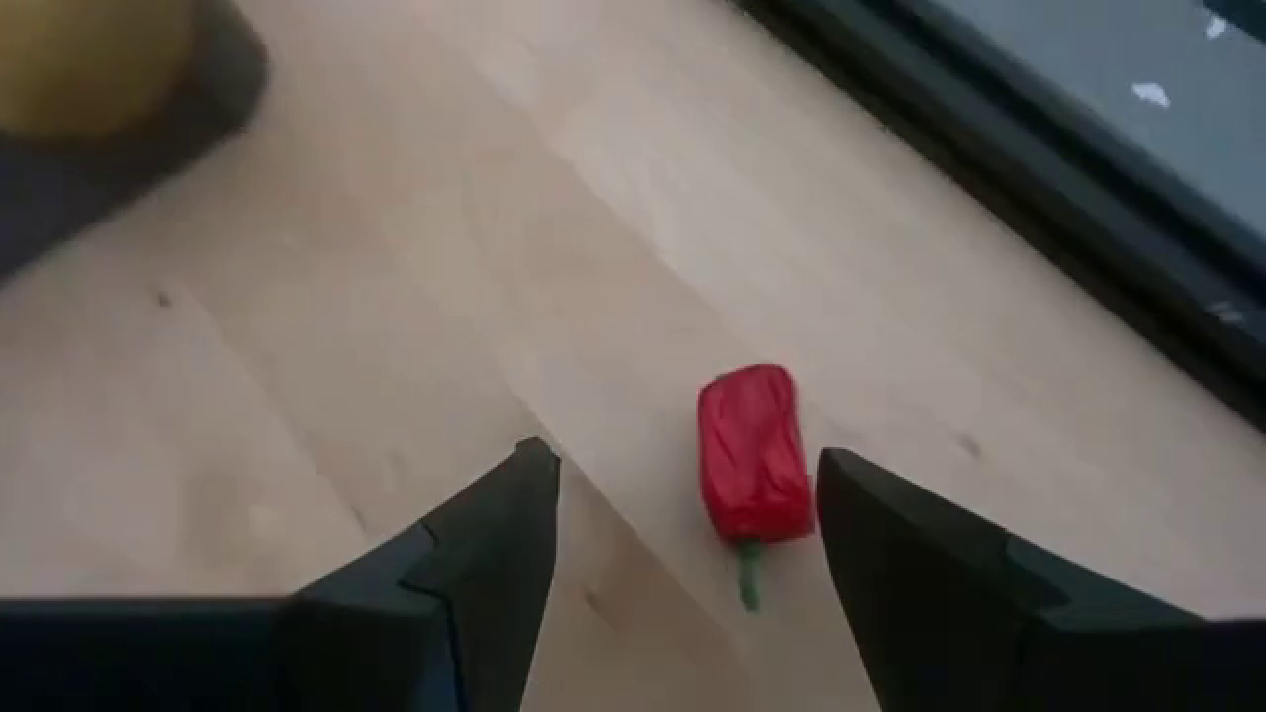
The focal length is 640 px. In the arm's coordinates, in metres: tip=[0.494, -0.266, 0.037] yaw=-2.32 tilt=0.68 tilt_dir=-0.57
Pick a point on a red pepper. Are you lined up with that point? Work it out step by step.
Red pepper: pixel (754, 473)
Going straight down, the gripper lands at: (704, 481)
Gap right in the image ≈ 0.009 m
Gap up in the image ≈ 0.002 m
Image right, in the arm's axes = (cos(yaw), sin(yaw)) = (cos(-2.32), sin(-2.32)) = (-0.681, -0.732)
Image up, in the arm's axes = (-sin(yaw), cos(yaw)) = (0.732, -0.681)
Move = gap right × image right + gap up × image up = 0.009 × (-0.681, -0.732) + 0.002 × (0.732, -0.681) = (-0.005, -0.008) m
New position = tip + move = (0.494, -0.266) + (-0.005, -0.008) = (0.489, -0.274) m
Length of the move = √((-0.005)² + (-0.008)²) = 0.009 m
Lined up (within 0.02 m)? 0.009 < 0.02, so yes
